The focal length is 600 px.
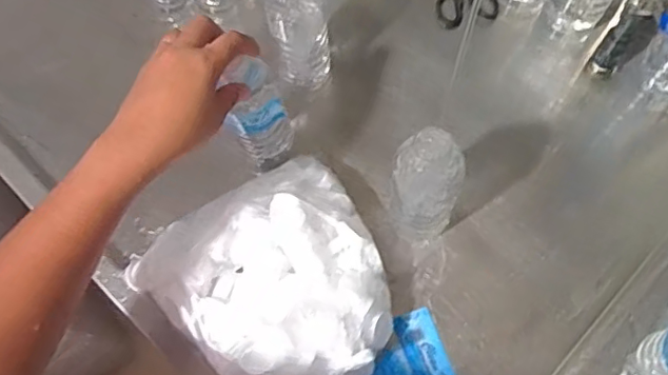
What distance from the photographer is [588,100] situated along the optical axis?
26.76 inches

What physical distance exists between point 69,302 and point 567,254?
1.466 feet

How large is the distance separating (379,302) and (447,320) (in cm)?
7.8

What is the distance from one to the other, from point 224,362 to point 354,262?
14.0 cm

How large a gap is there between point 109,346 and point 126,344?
0.215 ft

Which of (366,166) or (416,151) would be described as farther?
(366,166)

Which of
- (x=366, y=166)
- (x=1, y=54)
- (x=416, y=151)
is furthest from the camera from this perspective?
(x=1, y=54)

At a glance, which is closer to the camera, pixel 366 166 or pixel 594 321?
pixel 594 321

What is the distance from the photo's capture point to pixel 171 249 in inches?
21.55

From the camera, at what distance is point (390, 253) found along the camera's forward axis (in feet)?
1.934

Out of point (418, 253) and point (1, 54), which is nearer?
point (418, 253)

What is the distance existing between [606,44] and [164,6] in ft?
1.638

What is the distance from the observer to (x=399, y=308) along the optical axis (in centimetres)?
57.6

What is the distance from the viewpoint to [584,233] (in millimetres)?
597

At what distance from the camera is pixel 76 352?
1.183 meters

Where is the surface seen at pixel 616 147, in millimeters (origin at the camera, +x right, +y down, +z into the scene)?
(303, -42, 658)

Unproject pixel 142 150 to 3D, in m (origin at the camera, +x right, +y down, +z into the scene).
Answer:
(-0.131, -0.026, 0.407)

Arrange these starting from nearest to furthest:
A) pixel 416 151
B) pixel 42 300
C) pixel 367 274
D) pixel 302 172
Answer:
1. pixel 42 300
2. pixel 416 151
3. pixel 367 274
4. pixel 302 172

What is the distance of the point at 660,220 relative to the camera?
0.596 meters

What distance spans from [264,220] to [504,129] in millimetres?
292

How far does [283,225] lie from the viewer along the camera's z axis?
53.1 centimetres

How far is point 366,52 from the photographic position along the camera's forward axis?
70.9 cm

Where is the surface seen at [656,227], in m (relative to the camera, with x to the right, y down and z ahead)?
(0.312, 0.038, 0.593)
